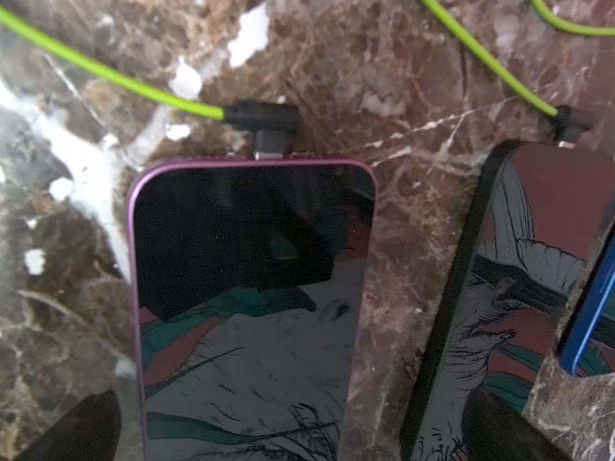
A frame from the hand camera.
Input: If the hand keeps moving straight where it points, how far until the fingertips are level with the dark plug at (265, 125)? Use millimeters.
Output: Approx. 31 mm
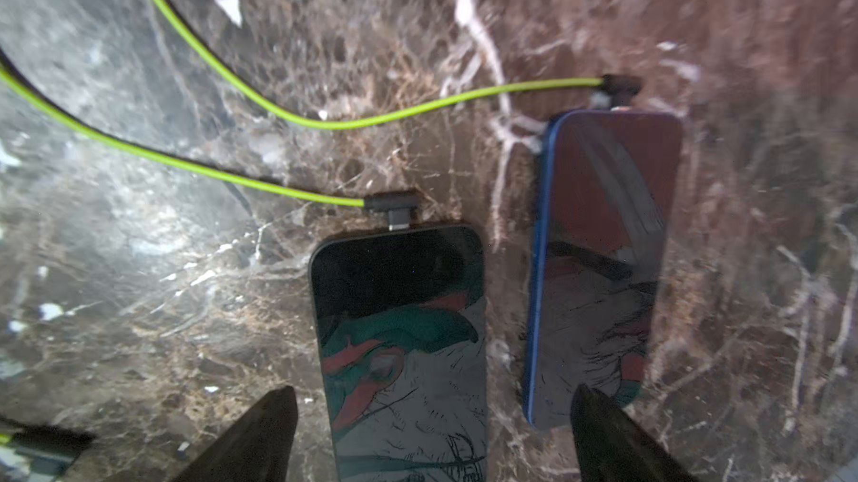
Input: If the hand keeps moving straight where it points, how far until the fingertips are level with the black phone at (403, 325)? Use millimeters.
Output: Approx. 41 mm
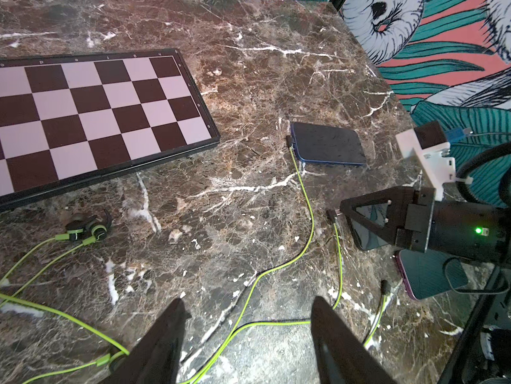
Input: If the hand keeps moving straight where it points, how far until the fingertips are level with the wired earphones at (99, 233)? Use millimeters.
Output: Approx. 105 mm
